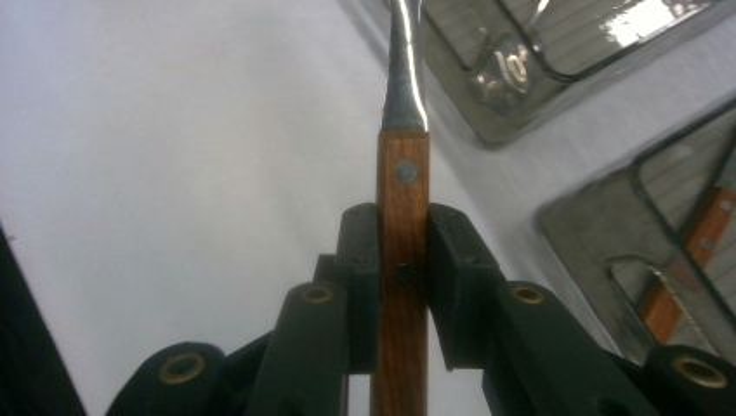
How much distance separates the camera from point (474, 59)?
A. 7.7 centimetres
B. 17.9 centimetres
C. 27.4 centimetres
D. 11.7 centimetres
B.
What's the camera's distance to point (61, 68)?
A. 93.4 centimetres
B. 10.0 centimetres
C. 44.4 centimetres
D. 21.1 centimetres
D.
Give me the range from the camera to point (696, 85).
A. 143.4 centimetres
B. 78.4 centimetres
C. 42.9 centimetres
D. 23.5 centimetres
D.
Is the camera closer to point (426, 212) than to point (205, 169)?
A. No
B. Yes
B.
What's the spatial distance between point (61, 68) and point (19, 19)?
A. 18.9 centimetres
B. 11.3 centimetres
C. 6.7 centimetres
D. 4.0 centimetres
D.
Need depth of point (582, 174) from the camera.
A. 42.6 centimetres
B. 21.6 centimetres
B.
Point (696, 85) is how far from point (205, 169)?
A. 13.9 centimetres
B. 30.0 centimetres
B.
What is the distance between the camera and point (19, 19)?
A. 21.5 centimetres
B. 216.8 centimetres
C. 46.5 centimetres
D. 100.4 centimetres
A.
